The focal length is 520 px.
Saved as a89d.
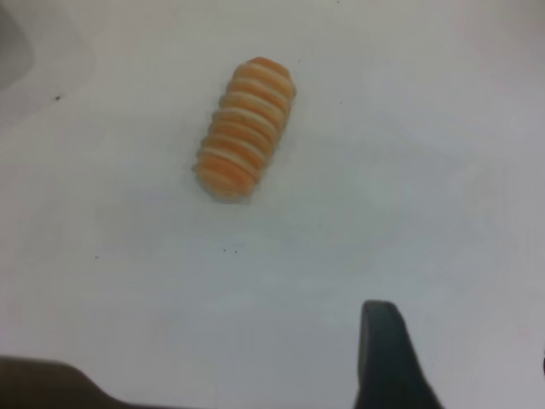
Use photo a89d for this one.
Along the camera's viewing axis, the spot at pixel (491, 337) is 16.8 in out.
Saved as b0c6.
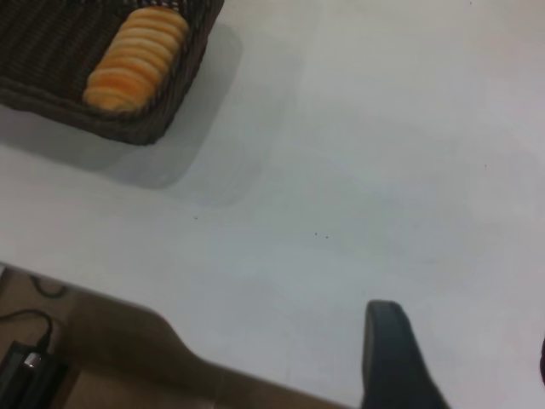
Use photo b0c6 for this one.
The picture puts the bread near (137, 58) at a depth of 16.8 in.
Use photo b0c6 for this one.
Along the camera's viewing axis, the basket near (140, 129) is 15.5 in out.
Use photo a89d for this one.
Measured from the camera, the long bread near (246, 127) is 17.9 in away.
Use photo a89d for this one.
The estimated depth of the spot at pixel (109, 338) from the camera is 16.1 in.
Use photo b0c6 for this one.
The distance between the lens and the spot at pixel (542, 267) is 17.2 in.
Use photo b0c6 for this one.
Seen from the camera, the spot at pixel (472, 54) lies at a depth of 20.9 in.
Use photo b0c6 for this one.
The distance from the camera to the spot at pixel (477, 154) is 19.0 in.
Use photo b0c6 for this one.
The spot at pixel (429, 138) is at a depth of 19.3 in.
